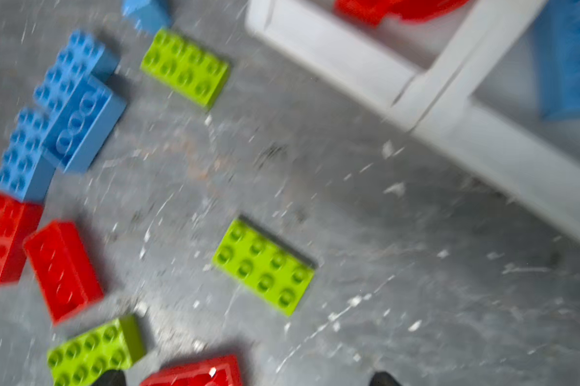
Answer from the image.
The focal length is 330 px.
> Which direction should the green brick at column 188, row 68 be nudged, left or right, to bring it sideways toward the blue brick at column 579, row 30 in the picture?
right
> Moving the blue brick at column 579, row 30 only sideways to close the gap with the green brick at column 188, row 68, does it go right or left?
left
